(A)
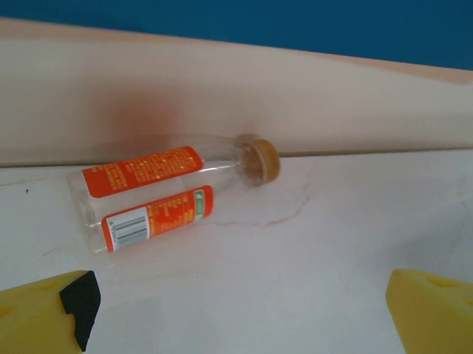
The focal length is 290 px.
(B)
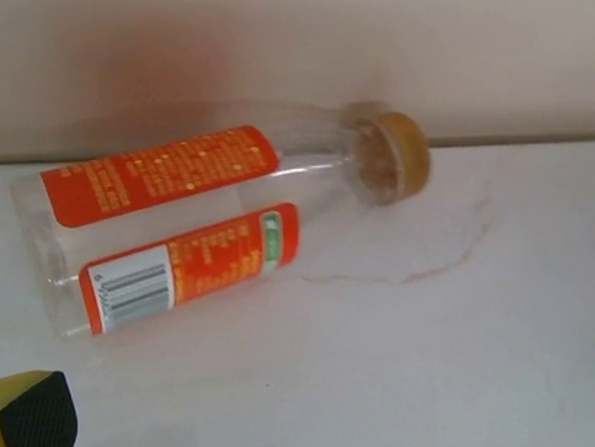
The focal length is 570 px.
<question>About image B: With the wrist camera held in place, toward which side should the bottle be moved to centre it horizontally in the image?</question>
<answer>right</answer>
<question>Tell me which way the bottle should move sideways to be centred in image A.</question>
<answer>right</answer>
